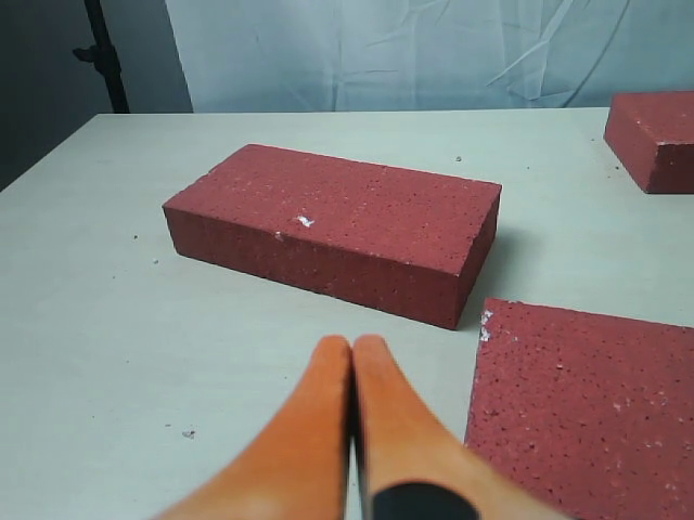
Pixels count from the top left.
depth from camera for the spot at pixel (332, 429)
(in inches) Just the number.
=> 3.1
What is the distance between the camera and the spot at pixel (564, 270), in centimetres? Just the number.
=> 40.2
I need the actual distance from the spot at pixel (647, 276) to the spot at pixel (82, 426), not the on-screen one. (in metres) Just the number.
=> 0.387
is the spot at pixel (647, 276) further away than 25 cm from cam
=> Yep
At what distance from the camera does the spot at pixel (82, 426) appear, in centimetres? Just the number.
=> 31.2
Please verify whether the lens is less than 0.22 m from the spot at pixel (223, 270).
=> Nope
